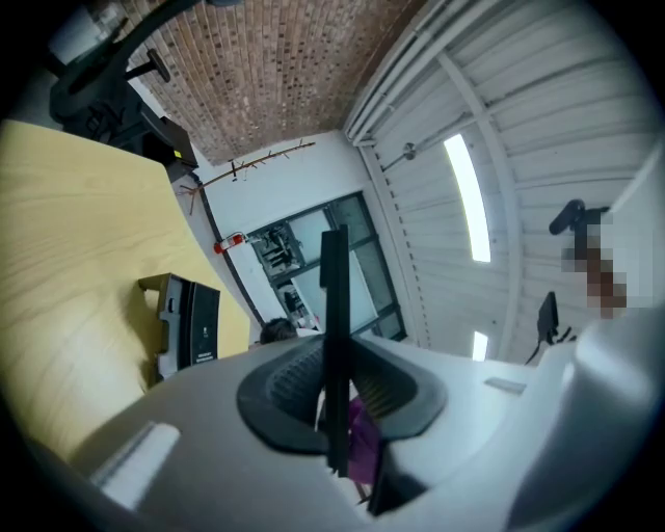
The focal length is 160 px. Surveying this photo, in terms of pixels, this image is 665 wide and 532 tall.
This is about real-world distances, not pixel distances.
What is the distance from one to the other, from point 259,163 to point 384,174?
1.988 meters

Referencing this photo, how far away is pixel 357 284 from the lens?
2.918 meters

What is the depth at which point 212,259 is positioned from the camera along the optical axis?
174.3 centimetres

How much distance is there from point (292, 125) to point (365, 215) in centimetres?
189.7

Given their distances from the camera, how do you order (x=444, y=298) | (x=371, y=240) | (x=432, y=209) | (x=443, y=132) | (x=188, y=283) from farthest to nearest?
1. (x=371, y=240)
2. (x=444, y=298)
3. (x=432, y=209)
4. (x=443, y=132)
5. (x=188, y=283)

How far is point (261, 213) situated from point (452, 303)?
3256mm

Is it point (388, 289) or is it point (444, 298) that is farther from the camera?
point (388, 289)

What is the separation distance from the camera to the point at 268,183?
6.805 feet

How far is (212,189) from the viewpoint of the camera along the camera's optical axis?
1.836 metres

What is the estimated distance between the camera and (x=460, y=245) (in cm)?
164.7

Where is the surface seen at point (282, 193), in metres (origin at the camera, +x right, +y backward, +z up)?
(-0.758, -2.156, 1.010)

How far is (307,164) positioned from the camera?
2.180 m

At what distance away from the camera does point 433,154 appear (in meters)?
1.427

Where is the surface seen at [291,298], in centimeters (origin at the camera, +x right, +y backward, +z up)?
(-71.5, -258.9, -63.1)

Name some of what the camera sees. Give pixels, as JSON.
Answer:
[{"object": "thin dark plate", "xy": [336, 311]}]

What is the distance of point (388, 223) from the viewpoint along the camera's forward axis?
2523 mm

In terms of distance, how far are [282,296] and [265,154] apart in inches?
89.30

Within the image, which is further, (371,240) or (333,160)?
(371,240)
